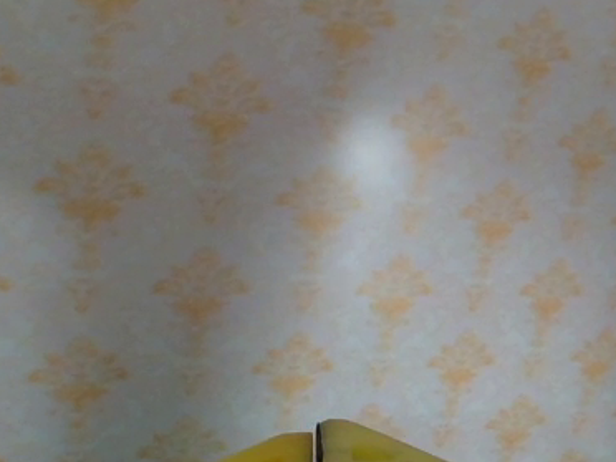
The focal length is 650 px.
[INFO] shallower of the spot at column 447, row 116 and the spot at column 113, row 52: spot at column 113, row 52
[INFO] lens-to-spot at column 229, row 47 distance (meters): 0.381
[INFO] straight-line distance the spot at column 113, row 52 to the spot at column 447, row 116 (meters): 0.220
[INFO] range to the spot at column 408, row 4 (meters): 0.407
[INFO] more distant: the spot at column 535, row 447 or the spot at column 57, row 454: spot at column 535, row 447
